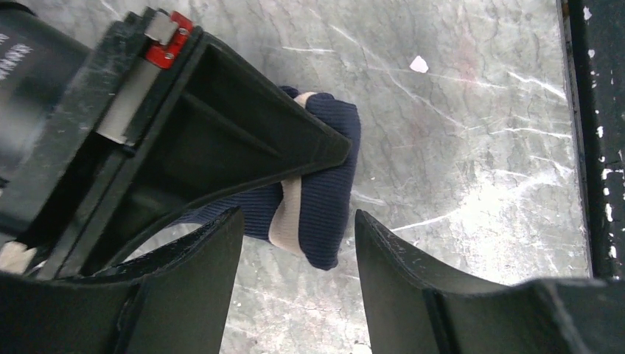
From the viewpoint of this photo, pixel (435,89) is 17.8 cm away.
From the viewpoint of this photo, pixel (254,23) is 19.3 cm away.
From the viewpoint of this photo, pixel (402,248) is 9.6 cm away.
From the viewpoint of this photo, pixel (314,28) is 18.7 cm away.
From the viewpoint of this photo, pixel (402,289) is 7.3 cm away.
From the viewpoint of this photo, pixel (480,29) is 17.2 cm away.
